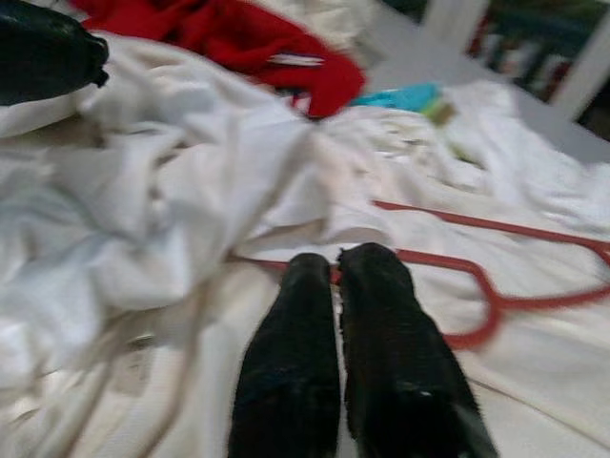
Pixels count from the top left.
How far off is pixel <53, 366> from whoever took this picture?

I'd say 5.6 in.

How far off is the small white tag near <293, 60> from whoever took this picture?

I'd say 14.3 in.

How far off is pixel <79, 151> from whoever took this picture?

I'd say 8.1 in.

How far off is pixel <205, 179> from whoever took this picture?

I'd say 7.1 in.

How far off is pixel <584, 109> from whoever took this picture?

I'd say 37.6 in.

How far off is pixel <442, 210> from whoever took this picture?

I'd say 10.9 in.

